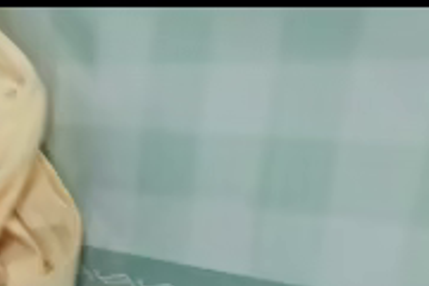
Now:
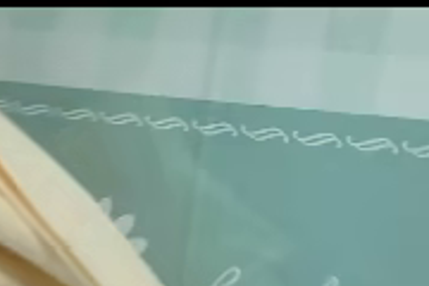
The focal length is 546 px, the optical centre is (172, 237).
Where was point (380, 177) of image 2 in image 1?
out of view
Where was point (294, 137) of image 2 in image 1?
out of view
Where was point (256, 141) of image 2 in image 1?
out of view
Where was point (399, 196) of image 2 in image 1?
out of view
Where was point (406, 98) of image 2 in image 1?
out of view
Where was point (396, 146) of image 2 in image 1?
out of view
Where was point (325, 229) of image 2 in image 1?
out of view
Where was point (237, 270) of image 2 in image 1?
out of view
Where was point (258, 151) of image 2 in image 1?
out of view
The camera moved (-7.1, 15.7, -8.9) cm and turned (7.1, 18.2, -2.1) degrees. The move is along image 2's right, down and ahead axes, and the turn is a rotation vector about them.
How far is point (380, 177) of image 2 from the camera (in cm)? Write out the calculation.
In image 1: out of view, so can't triangulate
Depth: about 36.1 cm
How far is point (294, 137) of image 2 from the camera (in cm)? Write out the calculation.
In image 1: out of view, so can't triangulate
Depth: about 37.6 cm
